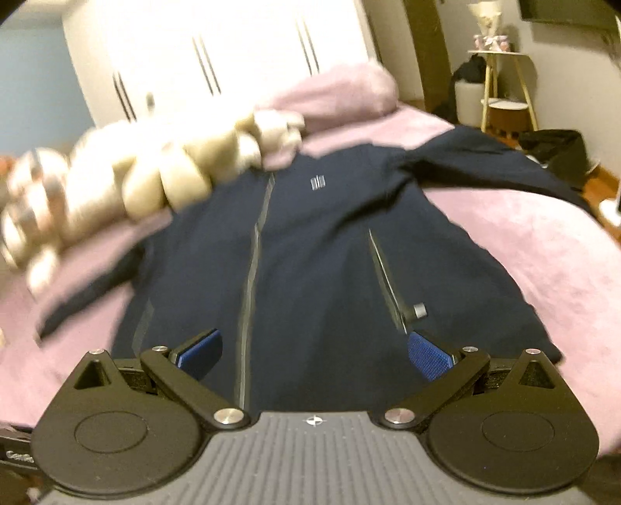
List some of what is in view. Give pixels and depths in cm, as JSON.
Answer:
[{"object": "plush toys", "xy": [163, 171], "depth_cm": 73.9}]

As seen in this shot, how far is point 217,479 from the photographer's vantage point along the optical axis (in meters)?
0.04

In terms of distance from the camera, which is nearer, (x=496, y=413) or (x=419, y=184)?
(x=496, y=413)

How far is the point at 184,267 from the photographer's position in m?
0.46

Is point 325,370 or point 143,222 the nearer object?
point 325,370

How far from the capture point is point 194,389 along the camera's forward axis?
2.57 inches

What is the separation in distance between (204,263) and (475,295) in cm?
39.7

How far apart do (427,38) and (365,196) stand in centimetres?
348.6

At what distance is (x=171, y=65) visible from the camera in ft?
5.63

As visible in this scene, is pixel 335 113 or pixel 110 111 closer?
pixel 335 113

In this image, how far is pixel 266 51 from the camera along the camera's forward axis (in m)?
1.76

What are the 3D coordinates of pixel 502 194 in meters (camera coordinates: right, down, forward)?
(0.297, -0.110, 0.382)

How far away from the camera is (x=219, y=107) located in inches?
30.73

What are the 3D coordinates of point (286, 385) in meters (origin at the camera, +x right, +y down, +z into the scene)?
(-0.026, 0.109, 0.241)

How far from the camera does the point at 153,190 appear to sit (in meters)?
0.76

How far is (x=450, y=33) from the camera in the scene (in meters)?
2.01

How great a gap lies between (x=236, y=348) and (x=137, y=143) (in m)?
0.84

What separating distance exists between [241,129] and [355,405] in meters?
0.80
